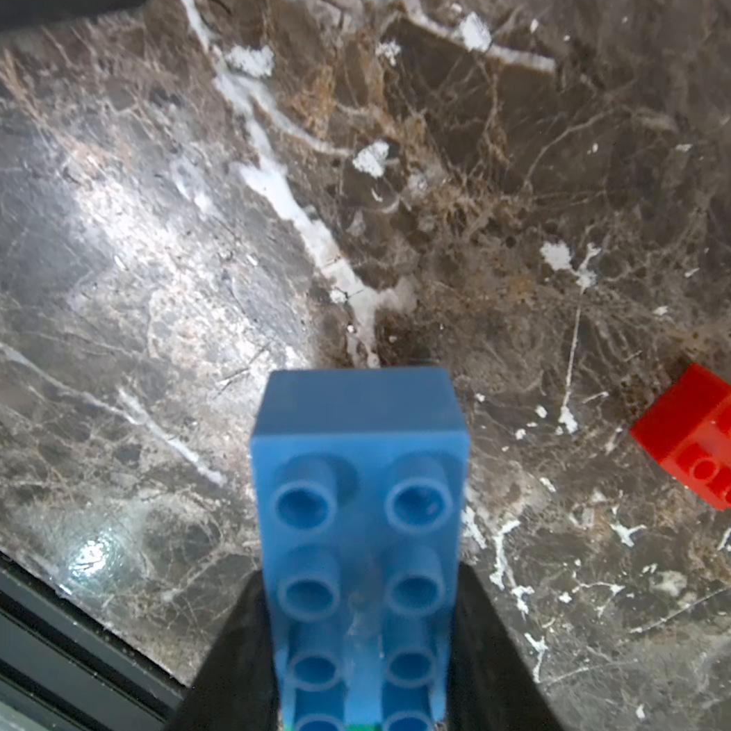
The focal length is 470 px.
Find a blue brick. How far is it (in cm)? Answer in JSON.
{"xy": [358, 443], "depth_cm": 6.8}
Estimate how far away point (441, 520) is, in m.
0.069
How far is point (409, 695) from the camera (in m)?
0.082
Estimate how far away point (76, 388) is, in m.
0.154
